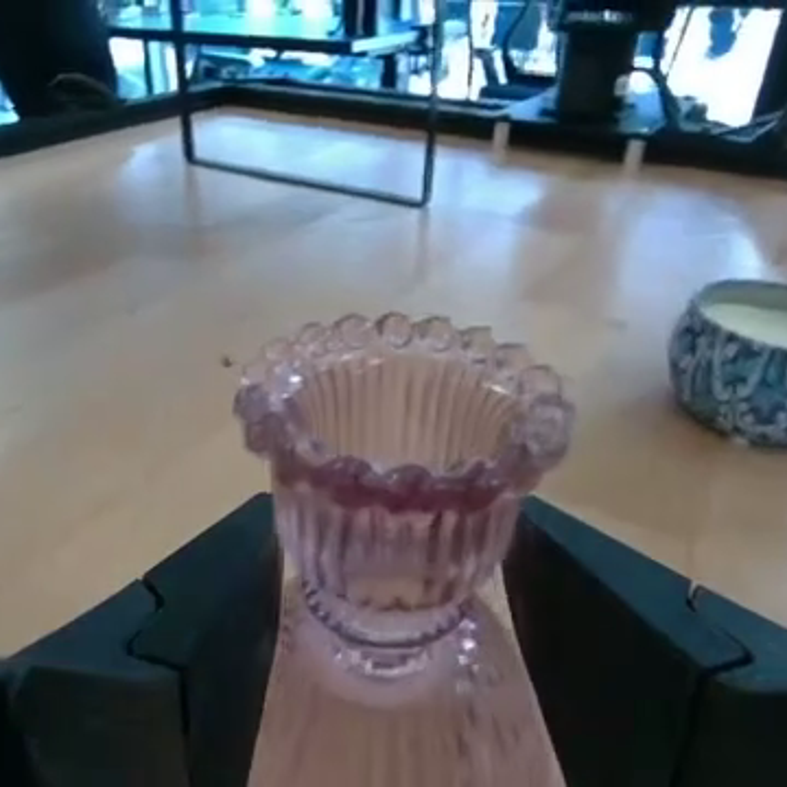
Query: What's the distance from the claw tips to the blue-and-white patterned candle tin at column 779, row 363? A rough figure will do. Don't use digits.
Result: sixteen centimetres
